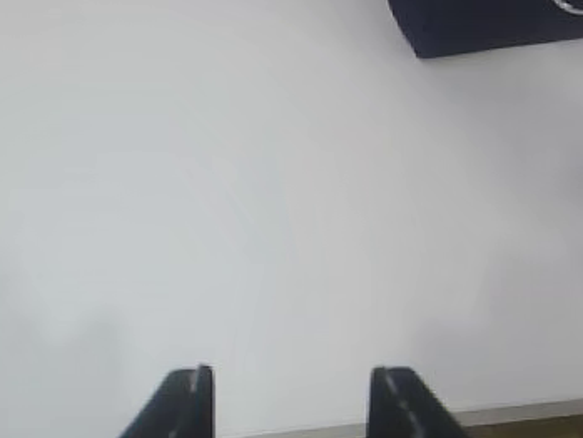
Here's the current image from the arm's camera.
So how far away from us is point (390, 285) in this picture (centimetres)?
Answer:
About 37.3 centimetres.
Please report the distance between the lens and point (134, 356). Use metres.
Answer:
About 0.360 metres.
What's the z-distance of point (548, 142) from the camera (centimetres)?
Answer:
About 41.6 centimetres.
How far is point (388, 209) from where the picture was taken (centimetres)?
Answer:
About 39.8 centimetres.
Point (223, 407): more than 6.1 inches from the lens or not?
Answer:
Yes.
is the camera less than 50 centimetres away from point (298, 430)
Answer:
Yes.
